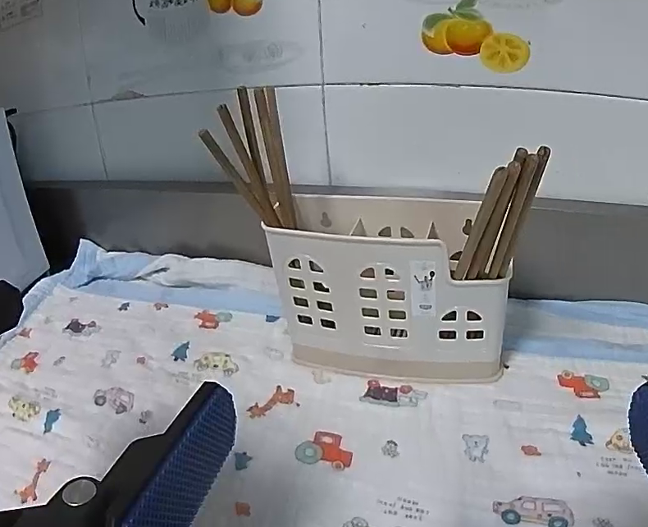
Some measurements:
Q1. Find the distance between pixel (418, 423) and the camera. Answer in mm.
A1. 385

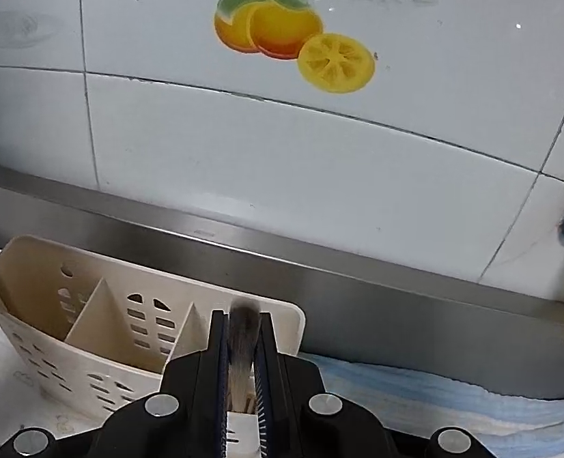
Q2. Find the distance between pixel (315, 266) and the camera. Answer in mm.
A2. 314

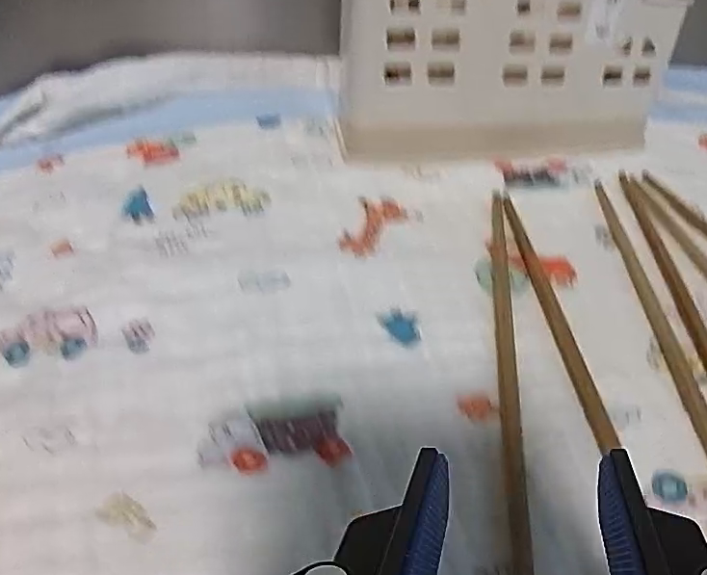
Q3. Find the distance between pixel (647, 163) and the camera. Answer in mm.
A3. 325

